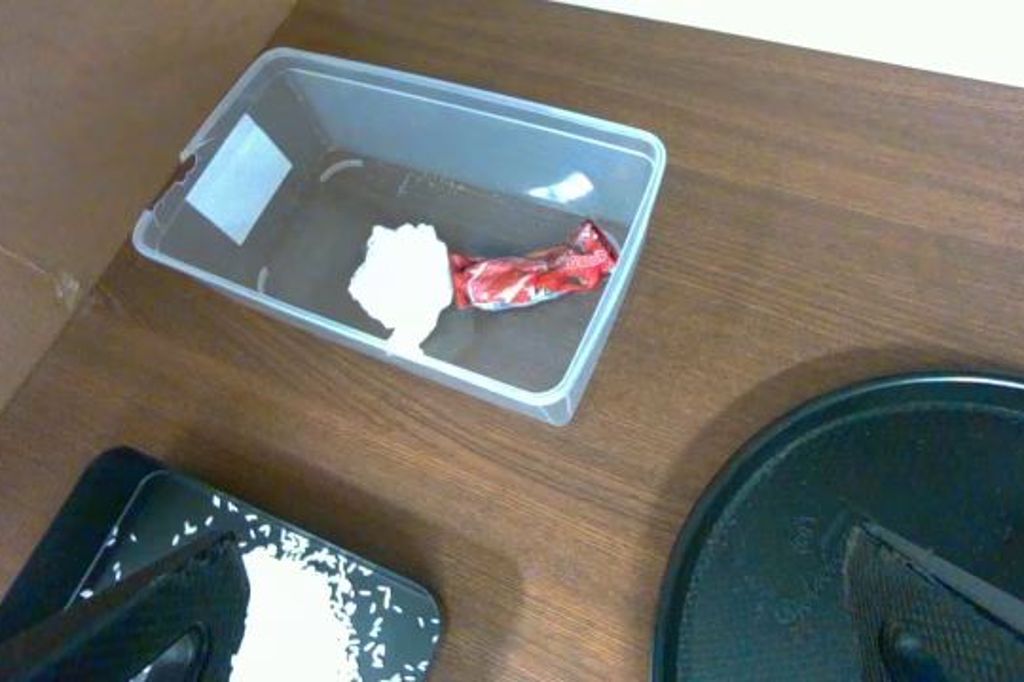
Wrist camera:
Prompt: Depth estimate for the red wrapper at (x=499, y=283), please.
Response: about 17.1 inches

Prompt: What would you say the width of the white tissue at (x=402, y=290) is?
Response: about 2.8 inches

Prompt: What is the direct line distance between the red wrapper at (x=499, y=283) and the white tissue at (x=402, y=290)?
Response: about 2.8 inches

